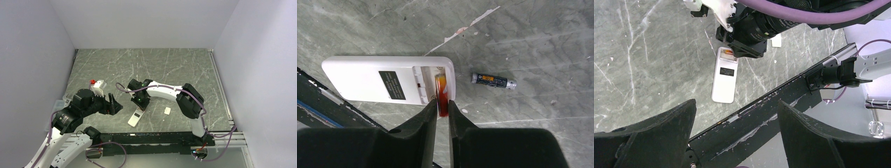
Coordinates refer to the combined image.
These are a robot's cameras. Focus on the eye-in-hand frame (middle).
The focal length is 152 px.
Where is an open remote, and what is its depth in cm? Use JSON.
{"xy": [377, 82], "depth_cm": 15.0}
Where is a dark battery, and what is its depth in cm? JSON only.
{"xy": [494, 81], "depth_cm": 14.2}
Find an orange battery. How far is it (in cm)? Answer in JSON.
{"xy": [441, 87], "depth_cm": 13.4}
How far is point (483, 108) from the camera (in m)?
0.18
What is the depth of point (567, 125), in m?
0.18
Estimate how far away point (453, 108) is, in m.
0.12
